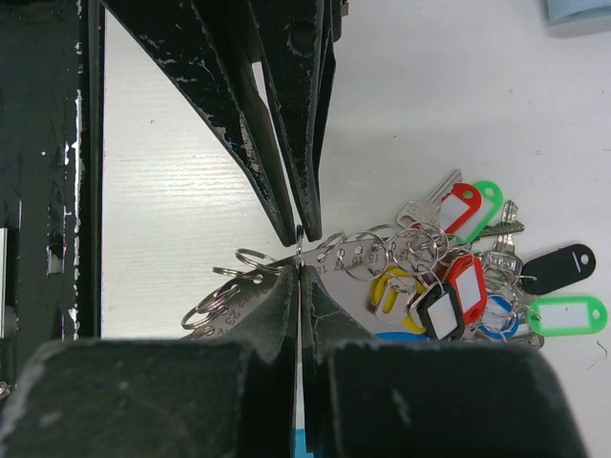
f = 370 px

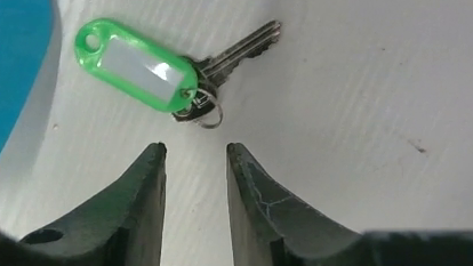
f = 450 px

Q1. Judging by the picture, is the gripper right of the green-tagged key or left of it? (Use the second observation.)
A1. right

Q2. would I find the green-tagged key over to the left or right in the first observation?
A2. right

